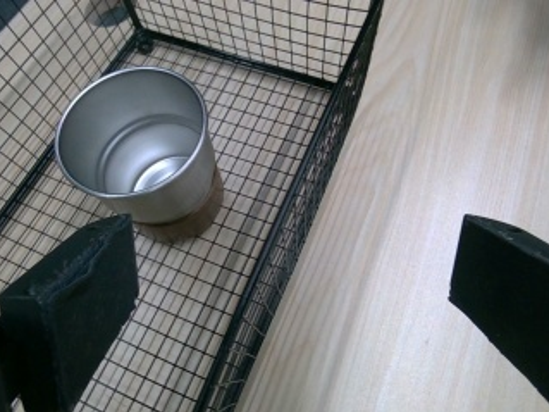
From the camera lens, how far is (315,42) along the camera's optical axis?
330mm

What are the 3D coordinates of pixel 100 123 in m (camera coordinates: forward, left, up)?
(0.212, 0.100, 0.048)

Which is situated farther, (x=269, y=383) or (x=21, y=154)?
(x=21, y=154)

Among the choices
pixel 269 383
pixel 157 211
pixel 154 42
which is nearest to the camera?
pixel 157 211

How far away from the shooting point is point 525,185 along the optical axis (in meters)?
0.27

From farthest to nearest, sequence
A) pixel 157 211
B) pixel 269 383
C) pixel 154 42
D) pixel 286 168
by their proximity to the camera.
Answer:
pixel 154 42, pixel 286 168, pixel 269 383, pixel 157 211

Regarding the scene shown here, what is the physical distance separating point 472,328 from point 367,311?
65mm

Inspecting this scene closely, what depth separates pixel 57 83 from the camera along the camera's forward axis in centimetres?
31.7

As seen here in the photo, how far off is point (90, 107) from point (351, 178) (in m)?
0.18

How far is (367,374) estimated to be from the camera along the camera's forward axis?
226 mm

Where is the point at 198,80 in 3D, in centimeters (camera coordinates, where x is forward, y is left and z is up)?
(31.5, 6.4, 10.7)

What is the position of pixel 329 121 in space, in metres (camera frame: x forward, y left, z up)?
(0.173, -0.025, 0.039)

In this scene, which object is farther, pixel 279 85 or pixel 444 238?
pixel 279 85

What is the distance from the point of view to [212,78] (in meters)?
0.31

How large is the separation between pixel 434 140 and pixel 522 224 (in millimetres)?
84

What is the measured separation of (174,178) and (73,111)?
0.232 ft

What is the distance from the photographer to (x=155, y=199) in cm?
18.2

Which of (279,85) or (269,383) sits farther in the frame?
(279,85)

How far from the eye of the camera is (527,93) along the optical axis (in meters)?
0.30

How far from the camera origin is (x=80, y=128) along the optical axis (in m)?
0.20

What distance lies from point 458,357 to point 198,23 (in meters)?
0.34

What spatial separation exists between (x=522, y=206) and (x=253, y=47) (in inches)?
9.69

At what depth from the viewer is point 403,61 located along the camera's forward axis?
0.32m
